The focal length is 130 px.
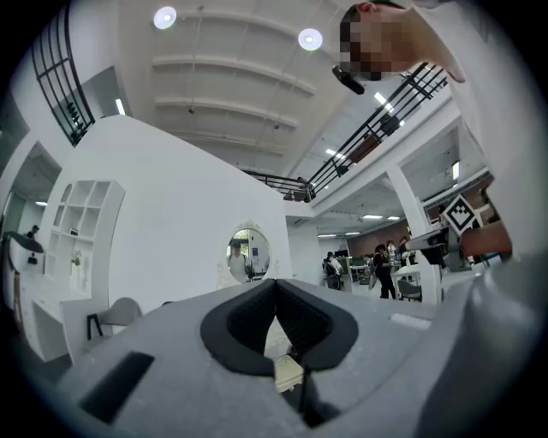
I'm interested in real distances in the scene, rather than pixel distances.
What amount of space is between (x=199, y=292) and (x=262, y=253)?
2.344 ft

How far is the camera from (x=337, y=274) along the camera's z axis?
3.825 meters

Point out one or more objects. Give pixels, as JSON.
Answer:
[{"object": "oval mirror", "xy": [248, 255]}]

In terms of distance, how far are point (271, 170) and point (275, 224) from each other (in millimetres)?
5925

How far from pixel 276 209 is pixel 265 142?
4.950 metres

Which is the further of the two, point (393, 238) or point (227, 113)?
point (393, 238)

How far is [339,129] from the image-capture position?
4428 mm

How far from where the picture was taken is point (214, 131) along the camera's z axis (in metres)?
4.390

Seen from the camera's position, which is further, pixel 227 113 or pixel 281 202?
pixel 227 113

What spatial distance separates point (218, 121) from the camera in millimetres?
4017

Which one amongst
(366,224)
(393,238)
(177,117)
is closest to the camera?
(177,117)

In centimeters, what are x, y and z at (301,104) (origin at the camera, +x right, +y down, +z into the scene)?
(104.6, -419.7, 388.5)

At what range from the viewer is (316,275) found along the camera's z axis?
4294 millimetres

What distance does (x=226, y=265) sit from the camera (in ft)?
3.750

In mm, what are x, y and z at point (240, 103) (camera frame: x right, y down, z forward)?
(-1204, -4035, 3667)

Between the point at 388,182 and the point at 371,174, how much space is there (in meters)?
0.838

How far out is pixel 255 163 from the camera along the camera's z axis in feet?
20.851

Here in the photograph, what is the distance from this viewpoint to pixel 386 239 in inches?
199.11
